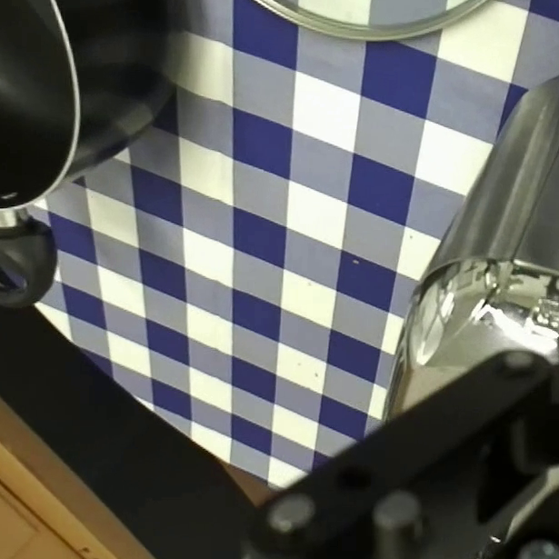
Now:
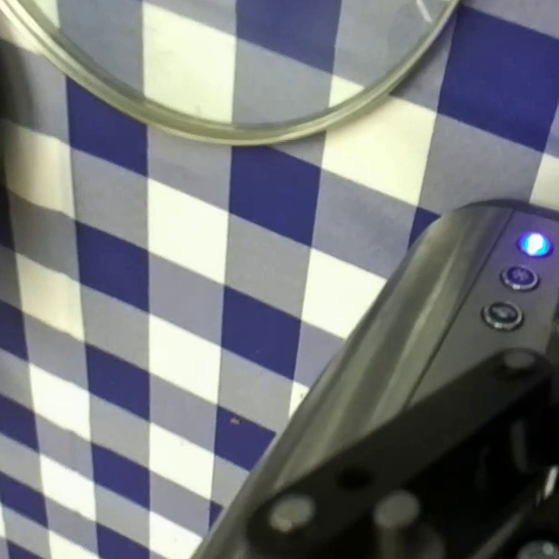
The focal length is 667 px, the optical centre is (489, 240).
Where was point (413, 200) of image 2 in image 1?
[507, 79]
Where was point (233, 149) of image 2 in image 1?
[367, 44]
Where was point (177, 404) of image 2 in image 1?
[308, 252]
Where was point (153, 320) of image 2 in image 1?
[292, 185]
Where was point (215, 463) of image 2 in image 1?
[337, 298]
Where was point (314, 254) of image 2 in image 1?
[428, 125]
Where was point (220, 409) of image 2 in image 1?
[344, 253]
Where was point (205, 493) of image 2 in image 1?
[327, 323]
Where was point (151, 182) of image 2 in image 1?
[298, 74]
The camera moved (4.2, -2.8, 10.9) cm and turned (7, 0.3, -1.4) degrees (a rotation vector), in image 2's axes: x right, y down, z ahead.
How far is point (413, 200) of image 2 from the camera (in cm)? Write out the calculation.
Same point in image 1: (507, 79)
Lens distortion: small
Corrected for the turn = (507, 79) rotated by (-7, -0.3, 1.4) degrees = (506, 164)
Parallax in x = 506 - 413 = 93 px
Pixels from centre = 506 - 489 = 17 px
Depth = (focal length * move right - pixels from centre * move ahead) / parallax = (667 * 4.2 - 17 * 10.9) / 93 = (2801.4 - 185.3) / 93 = 2616.1 / 93 = 28.1 cm
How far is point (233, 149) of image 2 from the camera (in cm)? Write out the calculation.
Same point in image 1: (367, 44)
Lens distortion: small
Corrected for the turn = (367, 44) rotated by (-7, -0.3, 1.4) degrees = (371, 127)
Parallax in x = 371 - 233 = 138 px
Pixels from centre = 371 - 489 = -118 px
Depth = (focal length * move right - pixels from centre * move ahead) / parallax = (667 * 4.2 - (-118) * 10.9) / 138 = (2801.4 - (-1286.2)) / 138 = 4087.6 / 138 = 29.6 cm
